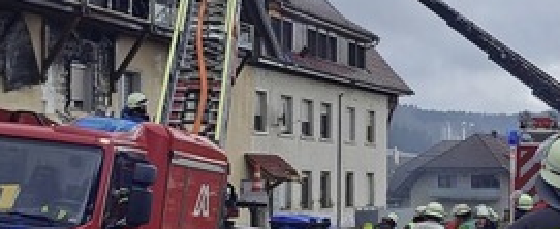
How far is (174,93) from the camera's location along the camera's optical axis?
21765 millimetres

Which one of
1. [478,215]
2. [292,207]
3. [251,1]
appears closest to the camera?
[478,215]

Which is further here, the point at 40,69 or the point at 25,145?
the point at 40,69

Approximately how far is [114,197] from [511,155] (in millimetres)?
7542

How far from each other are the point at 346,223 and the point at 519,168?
28185 mm

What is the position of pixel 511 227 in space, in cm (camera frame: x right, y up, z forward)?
(94, -46, 499)

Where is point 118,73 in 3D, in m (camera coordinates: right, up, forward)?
(-3.88, 1.00, 30.13)

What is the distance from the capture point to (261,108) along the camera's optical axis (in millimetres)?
38811

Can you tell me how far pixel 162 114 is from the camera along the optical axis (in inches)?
832

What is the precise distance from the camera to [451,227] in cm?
1393

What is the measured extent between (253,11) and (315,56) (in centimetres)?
857

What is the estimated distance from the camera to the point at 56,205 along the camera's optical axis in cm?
1094

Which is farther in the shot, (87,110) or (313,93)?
(313,93)

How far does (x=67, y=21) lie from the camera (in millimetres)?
27998

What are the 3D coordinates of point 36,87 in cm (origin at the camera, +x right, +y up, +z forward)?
(-537, 60, 2772)

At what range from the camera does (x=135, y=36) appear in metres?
30.9

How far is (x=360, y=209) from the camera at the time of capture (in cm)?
4566

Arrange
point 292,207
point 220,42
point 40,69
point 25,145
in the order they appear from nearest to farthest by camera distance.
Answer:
point 25,145
point 220,42
point 40,69
point 292,207

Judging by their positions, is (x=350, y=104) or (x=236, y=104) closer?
(x=236, y=104)

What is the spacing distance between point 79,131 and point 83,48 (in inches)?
720

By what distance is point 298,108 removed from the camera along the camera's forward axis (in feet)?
135

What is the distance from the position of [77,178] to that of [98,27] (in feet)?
61.8

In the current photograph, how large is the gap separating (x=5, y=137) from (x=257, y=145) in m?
27.4
